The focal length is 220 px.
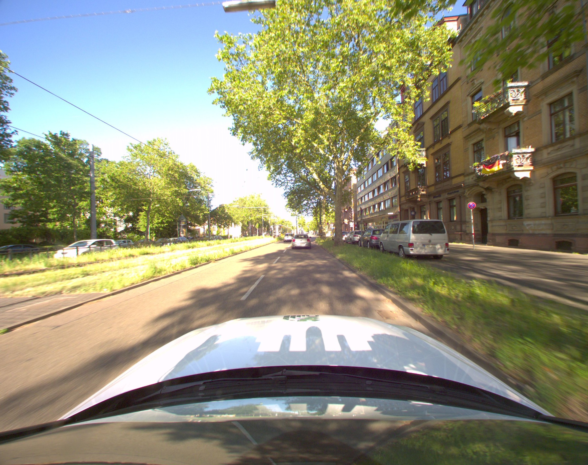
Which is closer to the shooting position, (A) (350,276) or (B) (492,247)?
(A) (350,276)

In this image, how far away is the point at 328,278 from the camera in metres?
7.36

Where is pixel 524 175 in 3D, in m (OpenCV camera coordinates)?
(12.59, -3.06, 12.22)

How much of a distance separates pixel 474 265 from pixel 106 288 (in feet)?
38.7

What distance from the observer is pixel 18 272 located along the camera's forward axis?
9029 mm

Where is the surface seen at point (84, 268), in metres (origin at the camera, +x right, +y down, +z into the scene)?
(-10.09, 1.73, 10.37)

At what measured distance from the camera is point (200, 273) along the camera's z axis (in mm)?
8668

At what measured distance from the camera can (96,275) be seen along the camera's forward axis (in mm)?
8541

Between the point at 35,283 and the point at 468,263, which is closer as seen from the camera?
the point at 35,283

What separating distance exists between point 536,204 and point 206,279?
17198 millimetres

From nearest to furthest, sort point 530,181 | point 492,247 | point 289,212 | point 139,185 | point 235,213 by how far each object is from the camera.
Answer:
point 530,181, point 492,247, point 139,185, point 289,212, point 235,213

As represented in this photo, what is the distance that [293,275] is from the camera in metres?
7.80

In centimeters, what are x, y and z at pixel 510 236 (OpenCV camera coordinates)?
(1315, 34, 1363)

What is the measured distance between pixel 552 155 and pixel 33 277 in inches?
936

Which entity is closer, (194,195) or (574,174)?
(574,174)

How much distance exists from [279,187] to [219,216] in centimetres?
2858

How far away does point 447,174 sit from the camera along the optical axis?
19.6 metres

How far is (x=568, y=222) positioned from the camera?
35.1 feet

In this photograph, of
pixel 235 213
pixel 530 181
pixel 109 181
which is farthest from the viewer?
pixel 235 213

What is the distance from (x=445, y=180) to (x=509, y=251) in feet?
32.5

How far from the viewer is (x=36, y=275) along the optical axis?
28.5ft

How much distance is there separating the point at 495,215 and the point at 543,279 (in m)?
11.7

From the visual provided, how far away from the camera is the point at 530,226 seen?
12.4 m
